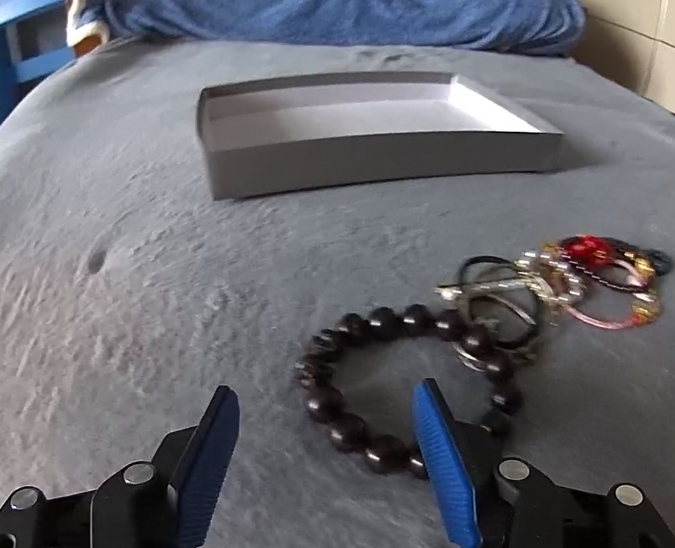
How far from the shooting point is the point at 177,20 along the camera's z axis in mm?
815

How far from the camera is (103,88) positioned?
1.722 feet

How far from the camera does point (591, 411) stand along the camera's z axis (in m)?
0.14

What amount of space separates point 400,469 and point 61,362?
0.16 meters

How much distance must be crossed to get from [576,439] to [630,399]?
0.137ft

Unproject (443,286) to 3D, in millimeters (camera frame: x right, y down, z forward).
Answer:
(53, 6, 203)

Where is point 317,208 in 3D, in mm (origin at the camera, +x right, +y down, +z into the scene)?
(-13, -42, 259)

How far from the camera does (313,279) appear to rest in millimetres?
208

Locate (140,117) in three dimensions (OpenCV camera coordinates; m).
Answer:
(-0.229, -0.186, 0.416)

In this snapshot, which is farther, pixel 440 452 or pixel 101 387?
pixel 101 387

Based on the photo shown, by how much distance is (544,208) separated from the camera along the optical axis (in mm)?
276

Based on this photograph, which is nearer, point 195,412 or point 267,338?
point 195,412

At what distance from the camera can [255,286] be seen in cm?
20.3

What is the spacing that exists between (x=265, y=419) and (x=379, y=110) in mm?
357

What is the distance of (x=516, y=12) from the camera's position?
0.82 m

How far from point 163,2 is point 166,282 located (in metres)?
0.96

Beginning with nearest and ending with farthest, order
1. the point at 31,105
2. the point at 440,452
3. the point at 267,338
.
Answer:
the point at 440,452
the point at 267,338
the point at 31,105

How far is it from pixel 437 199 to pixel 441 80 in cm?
24.9

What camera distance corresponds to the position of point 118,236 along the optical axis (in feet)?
0.77

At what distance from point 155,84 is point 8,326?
48.7 cm

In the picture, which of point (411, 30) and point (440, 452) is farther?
point (411, 30)

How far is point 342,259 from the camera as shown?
0.22m

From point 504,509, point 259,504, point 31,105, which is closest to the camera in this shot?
point 504,509
